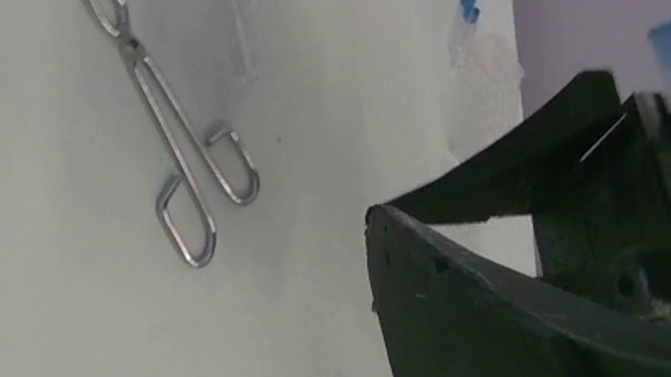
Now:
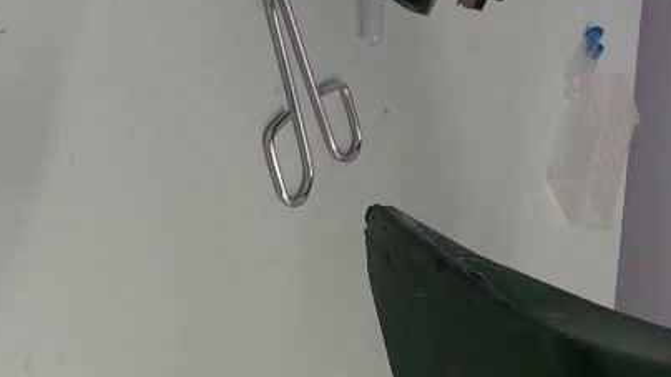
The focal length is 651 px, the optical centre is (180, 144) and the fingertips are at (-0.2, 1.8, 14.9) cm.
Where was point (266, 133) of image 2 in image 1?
[158, 202]
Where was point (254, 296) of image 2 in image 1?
[178, 368]
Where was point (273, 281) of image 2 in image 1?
[194, 347]
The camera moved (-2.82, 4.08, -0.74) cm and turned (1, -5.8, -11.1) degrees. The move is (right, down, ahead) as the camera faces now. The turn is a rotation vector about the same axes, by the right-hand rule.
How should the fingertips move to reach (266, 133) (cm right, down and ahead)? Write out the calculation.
Same point in image 1: (158, 202)
Lens distortion: small
Corrected for the turn = (158, 202) rotated by (-1, 5.8, 11.1) degrees = (212, 215)
Shift in y = 215 − 133 = 82 px
Pixels from centre = 215 − 144 = 71 px
Depth = (focal length × move down − pixels from centre × move ahead) / shift = (651 × 4.08 − 71 × (-0.74)) / 82 = (2656.08 − (-52.54)) / 82 = 2708.62 / 82 = 33.0 cm
Right of the camera = (x − centre x) × depth / focal length = (266 − 180) × 33.0 / 651 = 4.4 cm
Down from the camera = (y − centre y) × depth / focal length = (133 − 144) × 33.0 / 651 = -0.6 cm
From the fingertips = (right, down, depth) − fingertips = (4.4, -0.6, 33.0) − (-0.2, 1.8, 14.9) = (4.6, -2.4, 18.1) cm
If I closed now, would that point be between the fingertips? no
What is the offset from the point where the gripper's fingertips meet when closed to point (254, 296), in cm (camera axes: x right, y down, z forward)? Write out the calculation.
Same point in image 1: (178, 368)
Lens distortion: small
Corrected for the turn = (178, 368) rotated by (-1, 5.8, 11.1) degrees = (199, 383)
Shift in y = 383 − 296 = 87 px
Pixels from centre = 383 − 144 = 239 px
Depth = (focal length × move down − pixels from centre × move ahead) / shift = (651 × 4.08 − 239 × (-0.74)) / 87 = (2656.08 − (-176.86)) / 87 = 2832.94 / 87 = 32.6 cm
Right of the camera = (x − centre x) × depth / focal length = (254 − 180) × 32.6 / 651 = 3.7 cm
Down from the camera = (y − centre y) × depth / focal length = (296 − 144) × 32.6 / 651 = 7.6 cm
From the fingertips = (right, down, depth) − fingertips = (3.7, 7.6, 32.6) − (-0.2, 1.8, 14.9) = (3.9, 5.8, 17.7) cm
If I closed now, would that point be between the fingertips? no
